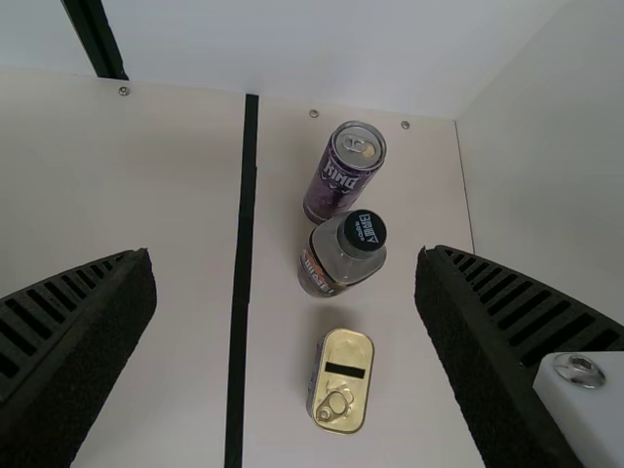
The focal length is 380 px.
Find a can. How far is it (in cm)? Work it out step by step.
Location: (354, 155)
Opposite edges: (322, 158), (363, 189)
Span in pixels = √((363 − 322)² + (189 − 158)²) = 51 px
True span ≈ 5.3 cm
Depth = focal length × true span / span in pixels = 380 × 5.3 / 51 = 39.5 cm
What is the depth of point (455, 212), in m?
0.545
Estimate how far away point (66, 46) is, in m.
0.458
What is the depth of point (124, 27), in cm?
43.4
